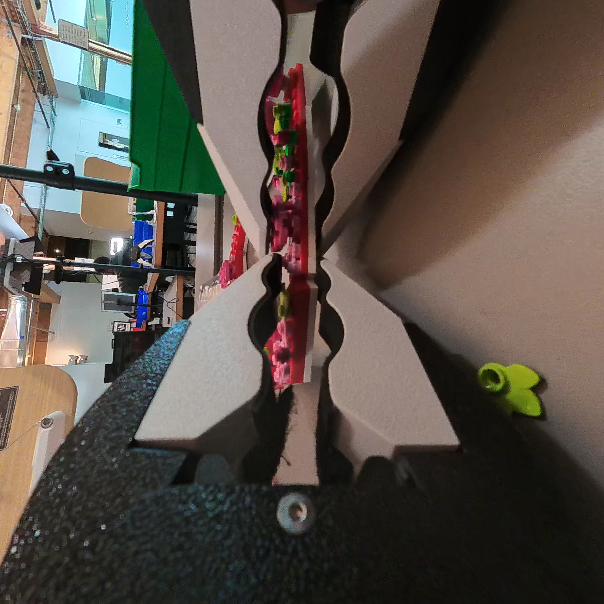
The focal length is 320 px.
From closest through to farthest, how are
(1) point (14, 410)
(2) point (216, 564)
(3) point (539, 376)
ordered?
(2) point (216, 564) < (3) point (539, 376) < (1) point (14, 410)

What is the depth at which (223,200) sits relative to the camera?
0.389 metres

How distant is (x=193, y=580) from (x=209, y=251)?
424mm

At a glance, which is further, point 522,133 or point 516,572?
point 522,133

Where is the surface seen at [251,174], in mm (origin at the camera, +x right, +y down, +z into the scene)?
(-19, -46, 114)

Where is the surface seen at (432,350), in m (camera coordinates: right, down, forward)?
(0.035, 0.013, 0.087)

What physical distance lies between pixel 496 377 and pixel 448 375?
1.8 centimetres

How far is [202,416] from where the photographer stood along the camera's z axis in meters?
0.068

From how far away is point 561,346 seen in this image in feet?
0.251

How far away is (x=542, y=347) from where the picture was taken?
80mm

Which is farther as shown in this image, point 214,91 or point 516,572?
point 214,91

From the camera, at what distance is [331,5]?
0.328 ft

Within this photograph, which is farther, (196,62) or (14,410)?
(14,410)

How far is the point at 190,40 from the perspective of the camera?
0.086 meters

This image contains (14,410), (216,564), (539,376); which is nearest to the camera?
(216,564)

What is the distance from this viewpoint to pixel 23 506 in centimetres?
32.0

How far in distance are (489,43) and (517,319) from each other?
0.081 meters

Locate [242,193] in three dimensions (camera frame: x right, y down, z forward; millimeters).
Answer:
(-23, -41, 118)

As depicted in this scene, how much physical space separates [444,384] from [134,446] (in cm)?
6.9

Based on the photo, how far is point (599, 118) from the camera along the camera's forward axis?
7.1 centimetres

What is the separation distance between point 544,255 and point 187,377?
9.2cm

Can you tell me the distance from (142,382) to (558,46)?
0.130 metres

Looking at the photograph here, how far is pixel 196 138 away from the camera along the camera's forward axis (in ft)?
1.020
